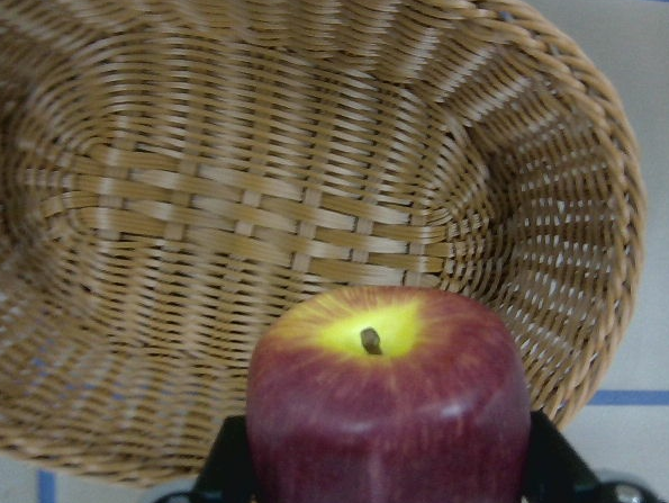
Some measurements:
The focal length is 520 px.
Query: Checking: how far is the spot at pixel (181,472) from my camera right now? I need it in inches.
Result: Relative to the camera, the spot at pixel (181,472) sits at a depth of 9.7 inches.
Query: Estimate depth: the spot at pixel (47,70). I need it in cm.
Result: The estimated depth of the spot at pixel (47,70) from the camera is 25.6 centimetres.
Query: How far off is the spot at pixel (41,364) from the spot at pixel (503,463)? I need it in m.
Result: As the crow flies, the spot at pixel (503,463) to the spot at pixel (41,364) is 0.230 metres.
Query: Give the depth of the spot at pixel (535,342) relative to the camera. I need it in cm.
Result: The distance between the lens and the spot at pixel (535,342) is 27.6 centimetres.
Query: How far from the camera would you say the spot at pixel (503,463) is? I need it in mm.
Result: From where the picture was taken, the spot at pixel (503,463) is about 122 millimetres away.
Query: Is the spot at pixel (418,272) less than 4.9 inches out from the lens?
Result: No.
